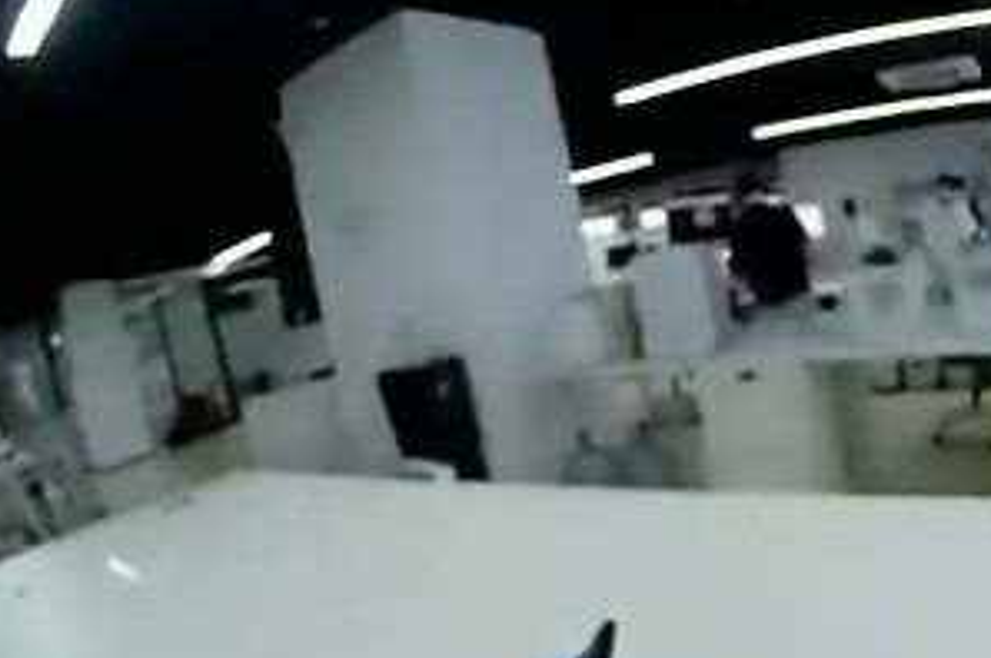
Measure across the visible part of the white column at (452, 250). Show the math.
True size ≈ 136.2 cm
Edges: (317, 279), (578, 224)
Size in the image = √((578 − 317)² + (279 − 224)²) = 267 px
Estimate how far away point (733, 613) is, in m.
0.70
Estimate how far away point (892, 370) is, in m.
4.22
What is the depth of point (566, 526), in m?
1.07
